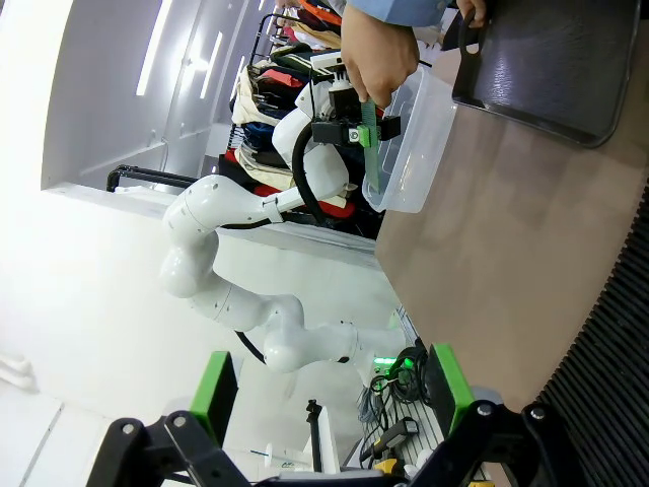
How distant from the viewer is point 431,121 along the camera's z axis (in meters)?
0.690

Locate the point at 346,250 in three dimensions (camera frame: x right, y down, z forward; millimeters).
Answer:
(128, -12, 2243)

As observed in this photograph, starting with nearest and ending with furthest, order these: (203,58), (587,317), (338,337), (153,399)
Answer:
(587,317), (338,337), (153,399), (203,58)

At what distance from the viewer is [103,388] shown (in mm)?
2266

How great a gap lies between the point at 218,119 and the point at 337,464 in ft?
20.895

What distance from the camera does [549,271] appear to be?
0.381 meters

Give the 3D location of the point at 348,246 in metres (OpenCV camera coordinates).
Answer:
(0.144, -0.038, 2.299)

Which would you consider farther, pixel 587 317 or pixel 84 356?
pixel 84 356

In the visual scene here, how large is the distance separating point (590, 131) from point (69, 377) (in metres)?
3.170

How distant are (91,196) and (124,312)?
2.493 ft

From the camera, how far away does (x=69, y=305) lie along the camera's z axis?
2021 mm

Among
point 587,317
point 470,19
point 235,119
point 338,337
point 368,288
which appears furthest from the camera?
point 368,288

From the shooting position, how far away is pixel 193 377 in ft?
7.372

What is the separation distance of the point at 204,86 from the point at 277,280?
415.7cm

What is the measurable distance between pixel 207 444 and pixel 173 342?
2.302 metres

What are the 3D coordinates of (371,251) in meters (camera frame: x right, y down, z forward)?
(0.298, -0.006, 2.349)

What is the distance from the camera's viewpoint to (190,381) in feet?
7.408

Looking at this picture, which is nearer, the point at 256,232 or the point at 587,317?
the point at 587,317

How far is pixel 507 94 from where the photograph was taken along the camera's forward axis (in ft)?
1.633

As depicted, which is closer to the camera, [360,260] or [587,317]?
[587,317]

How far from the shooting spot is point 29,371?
2.167 meters

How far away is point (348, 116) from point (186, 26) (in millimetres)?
3871

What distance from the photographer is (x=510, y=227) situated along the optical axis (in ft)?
1.558
